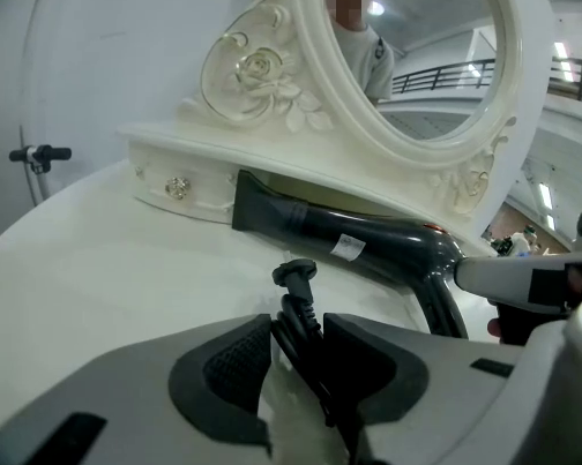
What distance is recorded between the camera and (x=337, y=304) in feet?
0.58

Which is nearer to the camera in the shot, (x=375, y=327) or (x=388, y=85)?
(x=375, y=327)

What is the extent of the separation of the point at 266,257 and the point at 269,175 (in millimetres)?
87

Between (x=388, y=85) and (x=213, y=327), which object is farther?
(x=388, y=85)

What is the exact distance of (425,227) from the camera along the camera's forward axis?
16.9 centimetres

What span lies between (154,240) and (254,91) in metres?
0.23

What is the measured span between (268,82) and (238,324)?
0.28 metres

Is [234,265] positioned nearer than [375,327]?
No

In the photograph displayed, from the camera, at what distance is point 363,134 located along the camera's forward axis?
24.4cm

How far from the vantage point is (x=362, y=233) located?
167mm

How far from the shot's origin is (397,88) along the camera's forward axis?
324.7 centimetres

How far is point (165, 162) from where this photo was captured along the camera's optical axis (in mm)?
151

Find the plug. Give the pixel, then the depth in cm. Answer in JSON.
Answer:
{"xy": [296, 275], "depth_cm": 11.1}

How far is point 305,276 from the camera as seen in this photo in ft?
0.37

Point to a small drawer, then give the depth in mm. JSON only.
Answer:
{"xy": [172, 185], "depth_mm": 160}

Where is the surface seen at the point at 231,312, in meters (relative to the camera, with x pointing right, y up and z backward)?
(-0.052, -0.070, -0.141)

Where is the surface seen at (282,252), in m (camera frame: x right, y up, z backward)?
(-0.010, -0.023, -0.201)

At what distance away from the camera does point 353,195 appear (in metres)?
0.19

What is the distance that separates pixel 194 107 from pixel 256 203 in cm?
20.1
